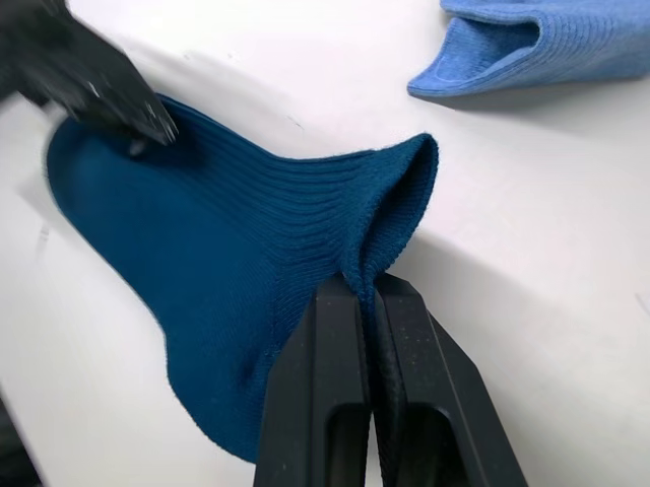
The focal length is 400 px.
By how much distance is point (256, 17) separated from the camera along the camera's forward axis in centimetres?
24.9

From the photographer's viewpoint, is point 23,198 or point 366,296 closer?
point 366,296

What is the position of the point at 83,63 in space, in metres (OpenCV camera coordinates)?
(-0.096, -0.072, 0.157)

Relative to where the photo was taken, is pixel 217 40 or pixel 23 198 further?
pixel 217 40

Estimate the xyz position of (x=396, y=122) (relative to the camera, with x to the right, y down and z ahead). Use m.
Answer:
(0.034, -0.056, 0.186)

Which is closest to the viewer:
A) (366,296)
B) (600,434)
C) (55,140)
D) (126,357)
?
(366,296)

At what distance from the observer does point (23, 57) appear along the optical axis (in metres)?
0.158

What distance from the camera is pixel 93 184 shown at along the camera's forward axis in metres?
0.181

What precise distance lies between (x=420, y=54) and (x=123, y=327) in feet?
0.632

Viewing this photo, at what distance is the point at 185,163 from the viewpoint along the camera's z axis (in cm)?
17.5

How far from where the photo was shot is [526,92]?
18.2 cm

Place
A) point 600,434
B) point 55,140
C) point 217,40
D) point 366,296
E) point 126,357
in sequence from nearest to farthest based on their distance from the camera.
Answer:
1. point 366,296
2. point 600,434
3. point 126,357
4. point 55,140
5. point 217,40

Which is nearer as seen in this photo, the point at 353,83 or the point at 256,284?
the point at 256,284

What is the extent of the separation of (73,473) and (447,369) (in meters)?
0.138

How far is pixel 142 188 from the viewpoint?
0.176 metres

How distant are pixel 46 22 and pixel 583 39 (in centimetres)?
21.4

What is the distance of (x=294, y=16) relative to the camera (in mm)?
243

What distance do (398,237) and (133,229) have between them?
0.124 m

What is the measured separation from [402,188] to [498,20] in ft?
0.409

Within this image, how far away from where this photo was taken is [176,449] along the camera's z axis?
127 millimetres

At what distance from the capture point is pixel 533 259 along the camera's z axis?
142 mm

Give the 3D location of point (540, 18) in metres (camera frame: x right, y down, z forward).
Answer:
(0.083, -0.086, 0.149)

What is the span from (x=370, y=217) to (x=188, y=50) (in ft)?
0.696
